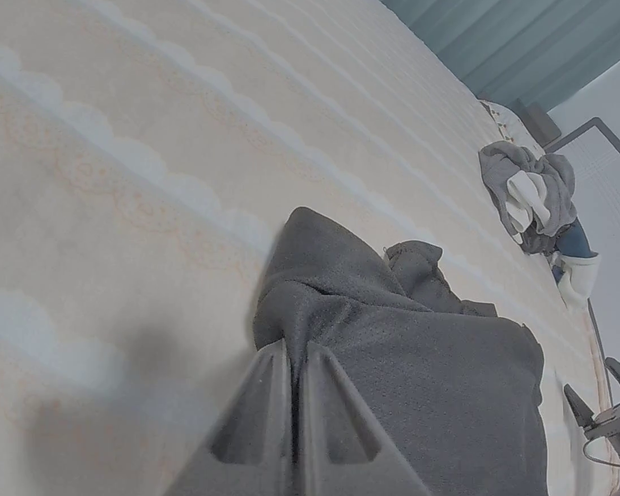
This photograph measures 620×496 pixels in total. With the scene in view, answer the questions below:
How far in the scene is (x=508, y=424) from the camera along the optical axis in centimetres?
17.5

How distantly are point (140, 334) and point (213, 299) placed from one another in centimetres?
3.0

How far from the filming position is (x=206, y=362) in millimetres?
99

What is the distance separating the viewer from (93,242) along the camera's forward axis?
3.43 inches

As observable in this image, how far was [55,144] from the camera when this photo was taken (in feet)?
0.280

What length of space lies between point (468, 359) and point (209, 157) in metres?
0.194

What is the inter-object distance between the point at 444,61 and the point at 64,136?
1.712m

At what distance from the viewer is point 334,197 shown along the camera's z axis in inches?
7.09

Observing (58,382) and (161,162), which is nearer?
(58,382)

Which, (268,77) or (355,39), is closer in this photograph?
(268,77)

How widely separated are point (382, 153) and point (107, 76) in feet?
0.701

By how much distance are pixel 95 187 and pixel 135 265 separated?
0.111 feet

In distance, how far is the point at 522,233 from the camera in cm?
44.2

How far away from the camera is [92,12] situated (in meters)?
0.108

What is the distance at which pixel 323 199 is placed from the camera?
0.567 ft

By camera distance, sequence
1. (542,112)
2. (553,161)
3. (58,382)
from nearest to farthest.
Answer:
(58,382) < (553,161) < (542,112)

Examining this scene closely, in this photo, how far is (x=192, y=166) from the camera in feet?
0.407

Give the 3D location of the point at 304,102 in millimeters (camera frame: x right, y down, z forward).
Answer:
(-3, -107, 201)

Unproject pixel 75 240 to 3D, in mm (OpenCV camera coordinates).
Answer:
(-79, 0, 83)

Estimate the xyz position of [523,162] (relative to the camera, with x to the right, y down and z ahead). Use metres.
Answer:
(0.408, -0.147, 0.470)

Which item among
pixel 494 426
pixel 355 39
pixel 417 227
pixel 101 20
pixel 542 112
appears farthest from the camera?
pixel 542 112

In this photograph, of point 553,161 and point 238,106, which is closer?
point 238,106

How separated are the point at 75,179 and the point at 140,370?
72mm
